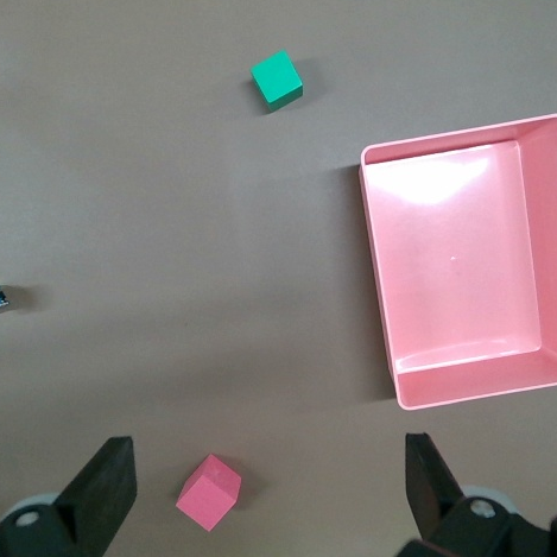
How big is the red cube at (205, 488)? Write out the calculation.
Physical size ≈ 6.9 cm
Edges: (190, 476), (230, 509)
Size in the image = √((230 − 190)² + (509 − 476)²) = 52 px
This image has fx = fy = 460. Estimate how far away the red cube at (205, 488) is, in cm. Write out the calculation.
Distance from the camera = focal length × physical size / size in the image = 460 × 6.9 / 52 = 61.0 cm
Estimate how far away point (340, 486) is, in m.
0.68
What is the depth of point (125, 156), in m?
0.62
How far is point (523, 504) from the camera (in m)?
0.68
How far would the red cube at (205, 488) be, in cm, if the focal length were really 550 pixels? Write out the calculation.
Distance from the camera = focal length × physical size / size in the image = 550 × 6.9 / 52 = 73.0 cm
